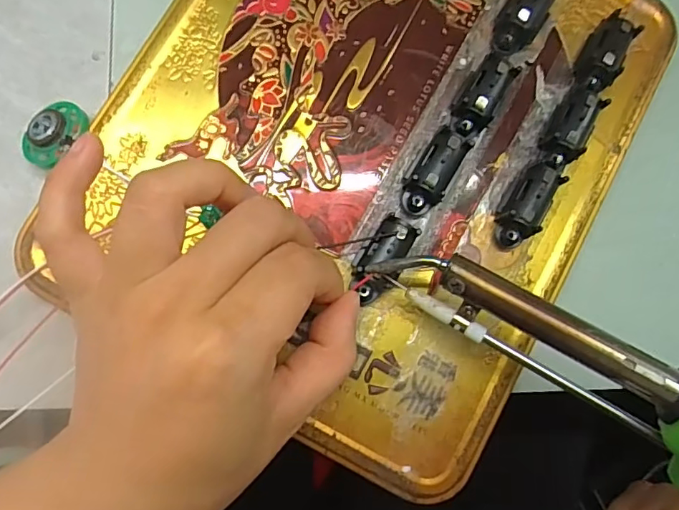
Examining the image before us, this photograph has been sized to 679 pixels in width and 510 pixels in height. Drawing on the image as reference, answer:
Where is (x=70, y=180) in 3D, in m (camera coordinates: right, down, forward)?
(-0.079, -0.022, 0.156)

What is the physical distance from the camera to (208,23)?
0.214 m

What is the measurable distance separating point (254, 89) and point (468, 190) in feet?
0.311

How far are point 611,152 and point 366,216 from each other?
109 mm

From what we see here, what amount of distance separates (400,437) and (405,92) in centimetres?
13.7

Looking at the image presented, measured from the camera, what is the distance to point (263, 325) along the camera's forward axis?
0.144 metres

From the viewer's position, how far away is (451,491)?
20.6 cm

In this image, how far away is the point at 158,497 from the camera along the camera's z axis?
0.491 ft

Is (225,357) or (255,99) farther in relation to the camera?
(255,99)

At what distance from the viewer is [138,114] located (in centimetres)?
20.8

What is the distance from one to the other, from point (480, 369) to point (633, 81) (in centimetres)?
14.0

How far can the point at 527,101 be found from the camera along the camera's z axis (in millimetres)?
224

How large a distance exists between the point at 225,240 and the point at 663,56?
0.678 feet

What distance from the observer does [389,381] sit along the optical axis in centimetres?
20.5

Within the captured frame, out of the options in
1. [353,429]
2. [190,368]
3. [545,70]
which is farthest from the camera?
[545,70]

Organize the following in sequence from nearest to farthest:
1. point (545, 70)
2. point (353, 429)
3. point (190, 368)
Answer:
point (190, 368) < point (353, 429) < point (545, 70)

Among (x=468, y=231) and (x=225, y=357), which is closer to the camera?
(x=225, y=357)

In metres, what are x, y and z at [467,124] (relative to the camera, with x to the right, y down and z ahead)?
(0.051, -0.051, 0.212)

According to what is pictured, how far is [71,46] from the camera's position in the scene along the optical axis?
0.725 feet

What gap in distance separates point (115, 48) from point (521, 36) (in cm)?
16.7

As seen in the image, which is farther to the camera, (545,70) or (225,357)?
(545,70)

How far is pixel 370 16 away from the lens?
0.220m

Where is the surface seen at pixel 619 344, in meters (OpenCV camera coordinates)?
(0.088, 0.028, 0.168)
